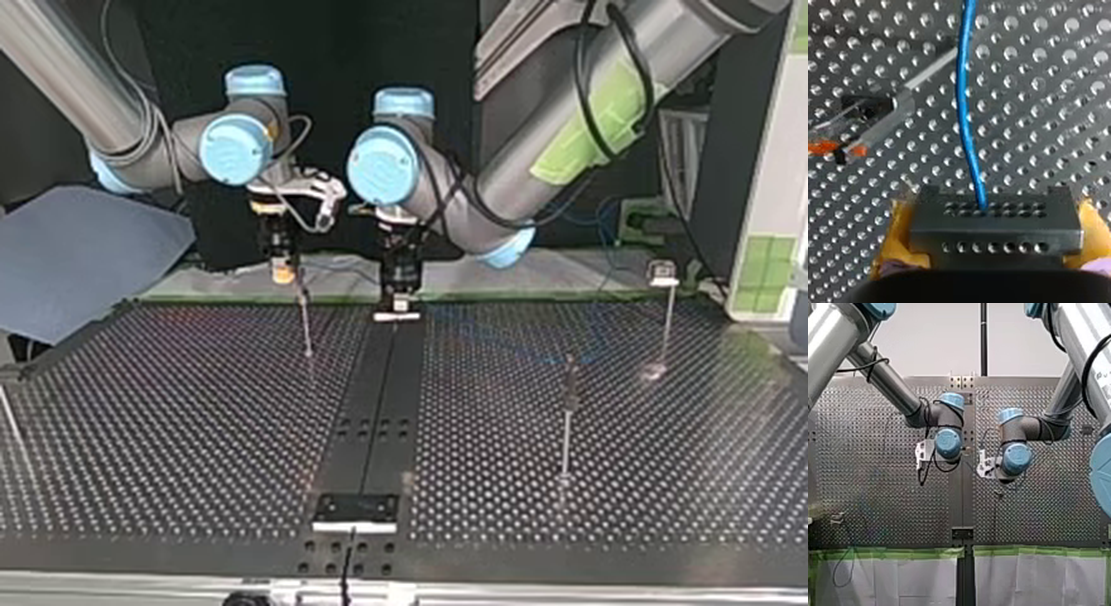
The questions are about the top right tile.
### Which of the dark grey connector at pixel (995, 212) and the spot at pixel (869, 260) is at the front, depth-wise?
the dark grey connector at pixel (995, 212)

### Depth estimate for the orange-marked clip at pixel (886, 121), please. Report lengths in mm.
224 millimetres

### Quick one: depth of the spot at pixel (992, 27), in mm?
321 millimetres

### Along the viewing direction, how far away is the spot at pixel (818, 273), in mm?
498 millimetres

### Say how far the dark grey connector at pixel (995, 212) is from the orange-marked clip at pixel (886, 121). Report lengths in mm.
112 millimetres

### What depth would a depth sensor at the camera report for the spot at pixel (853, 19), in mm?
358 millimetres

